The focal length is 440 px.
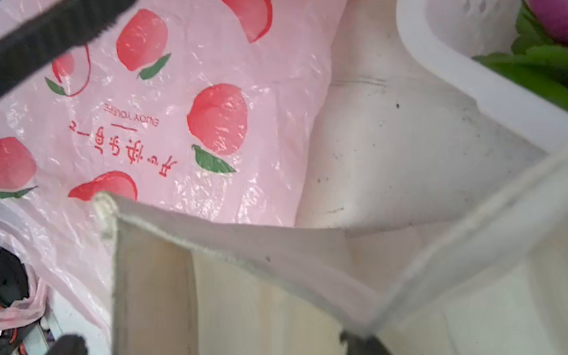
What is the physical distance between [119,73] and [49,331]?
222mm

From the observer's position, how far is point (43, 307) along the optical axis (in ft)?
1.27

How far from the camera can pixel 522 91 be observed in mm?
207

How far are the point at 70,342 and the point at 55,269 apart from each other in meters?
0.27

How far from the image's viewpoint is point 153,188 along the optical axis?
0.32 m

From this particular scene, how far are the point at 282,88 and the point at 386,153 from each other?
0.283 ft

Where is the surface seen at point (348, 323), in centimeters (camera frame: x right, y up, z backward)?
(1.1, -2.6, -9.6)

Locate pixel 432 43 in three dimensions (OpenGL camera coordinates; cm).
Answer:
(7.0, 6.2, -22.2)

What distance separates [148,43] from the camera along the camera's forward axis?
333 mm

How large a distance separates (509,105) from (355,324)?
0.15 meters

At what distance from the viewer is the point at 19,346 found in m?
0.39

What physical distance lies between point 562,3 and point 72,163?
1.136 feet

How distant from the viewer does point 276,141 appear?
287 mm

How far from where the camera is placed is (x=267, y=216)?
0.29 meters

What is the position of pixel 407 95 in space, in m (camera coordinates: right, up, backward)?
(0.084, 0.057, -0.327)

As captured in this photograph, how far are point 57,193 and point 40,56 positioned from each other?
11.17 inches

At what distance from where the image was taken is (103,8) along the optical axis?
93 millimetres

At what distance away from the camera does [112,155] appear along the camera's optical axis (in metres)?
0.34
